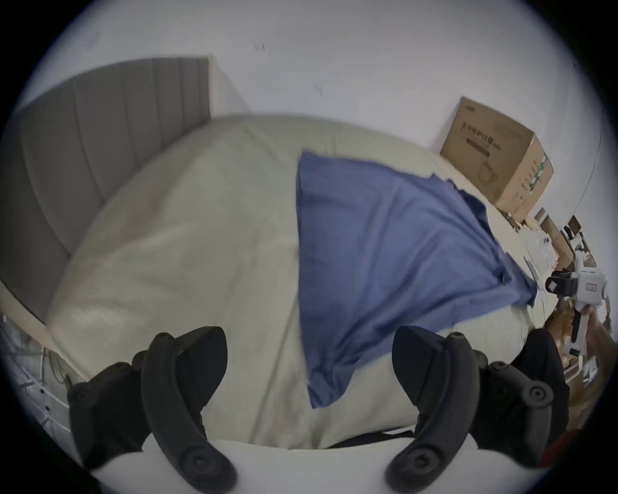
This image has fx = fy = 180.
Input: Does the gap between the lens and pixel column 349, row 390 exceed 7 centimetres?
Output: yes
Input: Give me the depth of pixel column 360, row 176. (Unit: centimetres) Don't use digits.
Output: thirty-four centimetres
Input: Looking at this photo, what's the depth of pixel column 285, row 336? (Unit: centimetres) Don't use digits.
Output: sixteen centimetres
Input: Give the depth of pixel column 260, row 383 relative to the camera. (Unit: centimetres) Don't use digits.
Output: thirteen centimetres
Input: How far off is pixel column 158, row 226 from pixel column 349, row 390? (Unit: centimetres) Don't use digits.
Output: thirty-one centimetres
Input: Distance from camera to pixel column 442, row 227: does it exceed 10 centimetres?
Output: yes
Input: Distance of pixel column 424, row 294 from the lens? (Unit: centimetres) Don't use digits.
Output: eighteen centimetres
